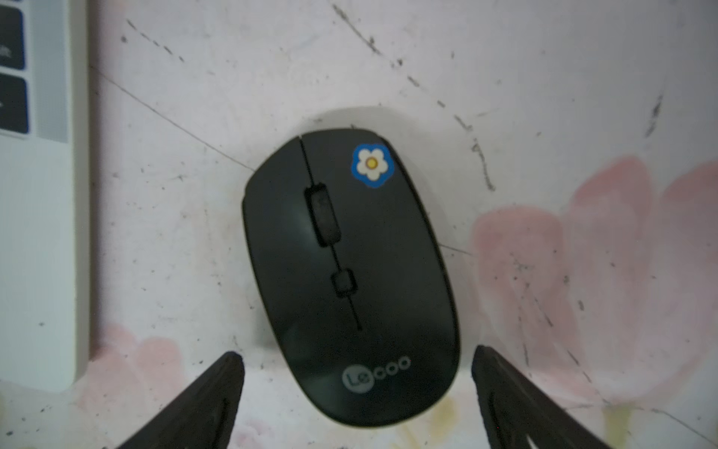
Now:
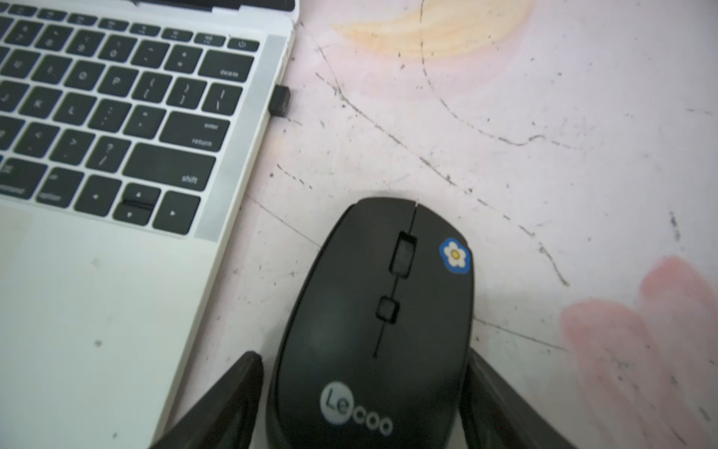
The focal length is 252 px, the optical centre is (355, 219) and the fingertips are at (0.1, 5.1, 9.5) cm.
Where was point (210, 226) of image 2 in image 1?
[52, 122]
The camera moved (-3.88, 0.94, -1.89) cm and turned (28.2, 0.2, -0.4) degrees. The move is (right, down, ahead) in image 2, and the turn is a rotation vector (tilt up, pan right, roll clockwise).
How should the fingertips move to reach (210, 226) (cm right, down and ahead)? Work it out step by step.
Match in image 1: (52, 122)
Lens distortion: small
Without the rotation = (52, 122) rotated by (-28.2, -0.2, 0.4) degrees = (69, 249)
Disparity in x = 69 − 210 = -141 px
Pixels from centre = 69 − 355 = -286 px
Depth = (focal length × move right − pixels from centre × move ahead) ÷ disparity = (252 × (-3.88) − (-286) × (-1.89)) ÷ (-141) = (-977.76 − 540.54) ÷ (-141) = -1518.3 ÷ (-141) = 10.8 cm
Right of the camera = (x − centre x) × depth ÷ focal length = (210 − 355) × 10.8 ÷ 252 = -6.2 cm
Down from the camera = (y − centre y) × depth ÷ focal length = (226 − 219) × 10.8 ÷ 252 = 0.3 cm
From the fingertips = (right, down, depth) − fingertips = (-6.2, 0.3, 10.8) − (0.1, 5.1, 9.5) = (-6.3, -4.8, 1.3) cm
Is that point where the fingertips would close? no
